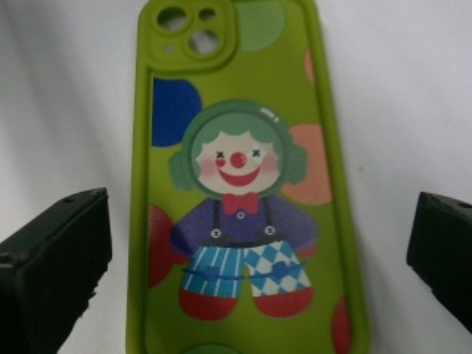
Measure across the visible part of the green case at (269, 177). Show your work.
Actual size ≈ 7.3 cm
Endpoints: (133, 177), (344, 177)
Size in pixels = 344 - 133 = 211 px
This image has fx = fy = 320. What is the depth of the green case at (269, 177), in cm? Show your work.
Depth = focal length × actual size / size in pixels = 320 × 7.3 / 211 = 11.1 cm
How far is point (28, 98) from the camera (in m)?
0.136
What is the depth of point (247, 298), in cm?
10.0
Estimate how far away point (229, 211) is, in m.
0.108
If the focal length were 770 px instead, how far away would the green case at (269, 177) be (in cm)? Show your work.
Depth = focal length × actual size / size in pixels = 770 × 7.3 / 211 = 26.6 cm
